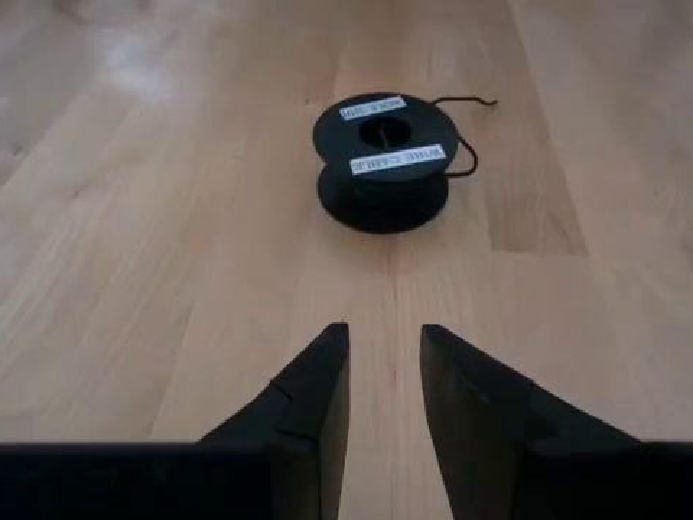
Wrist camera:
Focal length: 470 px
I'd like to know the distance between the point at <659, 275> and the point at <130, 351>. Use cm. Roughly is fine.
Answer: ~23 cm
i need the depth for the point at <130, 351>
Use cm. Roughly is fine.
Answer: Close to 19 cm.
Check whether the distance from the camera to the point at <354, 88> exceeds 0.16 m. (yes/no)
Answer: Yes
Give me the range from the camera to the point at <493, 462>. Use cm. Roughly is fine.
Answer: 7 cm from the camera.
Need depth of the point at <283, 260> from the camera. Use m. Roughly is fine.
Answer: About 0.21 m from the camera.
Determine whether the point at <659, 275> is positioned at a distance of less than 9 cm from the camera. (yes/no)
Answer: No
